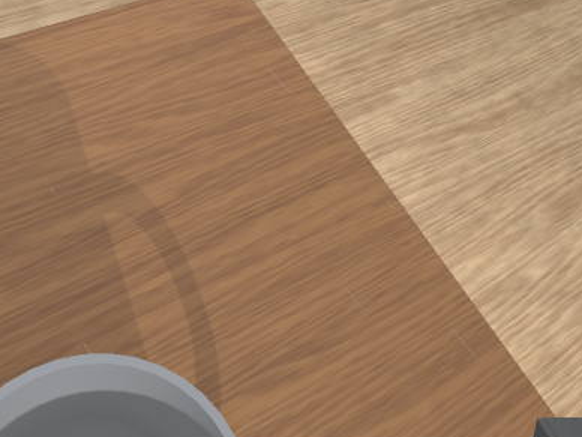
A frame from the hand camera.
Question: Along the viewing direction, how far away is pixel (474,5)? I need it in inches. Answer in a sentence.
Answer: The z-distance from the camera to pixel (474,5) is 61.3 in.

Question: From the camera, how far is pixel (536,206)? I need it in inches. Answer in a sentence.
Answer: Along the camera's viewing axis, pixel (536,206) is 52.5 in out.

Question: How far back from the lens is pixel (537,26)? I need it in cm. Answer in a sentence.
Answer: Looking through the camera, pixel (537,26) is about 158.9 cm away.

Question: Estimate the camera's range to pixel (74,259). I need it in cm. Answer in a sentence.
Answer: From where the picture was taken, pixel (74,259) is about 30.6 cm away.

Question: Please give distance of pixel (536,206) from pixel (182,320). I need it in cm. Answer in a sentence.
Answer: Going straight from pixel (536,206) to pixel (182,320) covers 115.4 cm.

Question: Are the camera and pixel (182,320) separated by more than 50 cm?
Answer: no

